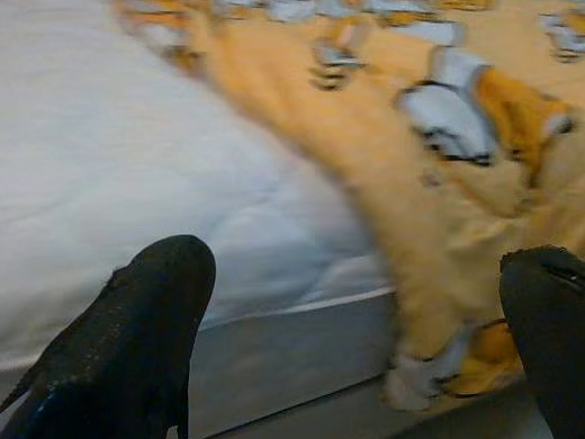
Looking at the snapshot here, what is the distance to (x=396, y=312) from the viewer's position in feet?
1.60

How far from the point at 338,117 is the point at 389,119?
0.05m

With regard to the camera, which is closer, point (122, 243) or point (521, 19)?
point (122, 243)

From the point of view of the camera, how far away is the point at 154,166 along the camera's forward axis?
45.1cm

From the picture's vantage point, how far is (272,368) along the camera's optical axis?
52.4 cm

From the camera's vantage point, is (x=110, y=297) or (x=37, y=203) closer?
(x=110, y=297)

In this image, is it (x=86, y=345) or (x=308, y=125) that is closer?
(x=86, y=345)

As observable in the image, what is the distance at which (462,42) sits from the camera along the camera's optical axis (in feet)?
2.21

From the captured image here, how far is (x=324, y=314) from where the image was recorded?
0.49 metres

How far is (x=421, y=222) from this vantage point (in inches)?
17.31

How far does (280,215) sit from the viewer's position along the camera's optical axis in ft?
1.47

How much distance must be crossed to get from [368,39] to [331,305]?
0.31 m

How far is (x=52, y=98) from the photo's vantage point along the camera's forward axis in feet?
1.77

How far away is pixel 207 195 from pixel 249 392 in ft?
0.81

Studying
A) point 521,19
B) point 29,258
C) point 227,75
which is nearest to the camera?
point 29,258

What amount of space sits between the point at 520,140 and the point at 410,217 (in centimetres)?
16.8

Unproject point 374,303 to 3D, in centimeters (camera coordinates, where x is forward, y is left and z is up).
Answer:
(50.5, -9.3, -9.5)

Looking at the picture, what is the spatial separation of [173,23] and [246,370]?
490 millimetres

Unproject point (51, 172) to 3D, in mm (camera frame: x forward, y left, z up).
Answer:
(439, 224, 43)

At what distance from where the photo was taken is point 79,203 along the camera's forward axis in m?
0.42

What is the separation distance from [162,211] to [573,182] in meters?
0.44

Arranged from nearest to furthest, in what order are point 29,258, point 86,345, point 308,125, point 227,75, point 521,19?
1. point 86,345
2. point 29,258
3. point 308,125
4. point 227,75
5. point 521,19

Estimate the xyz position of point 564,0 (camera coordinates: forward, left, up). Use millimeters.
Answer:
(851, -525, 423)
